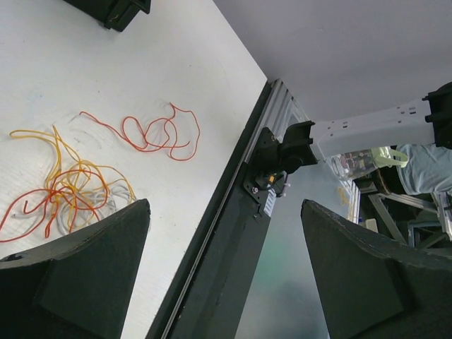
(1) How far are the fingers' ends from the black box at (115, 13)?
Solution: Approximately 39.8cm.
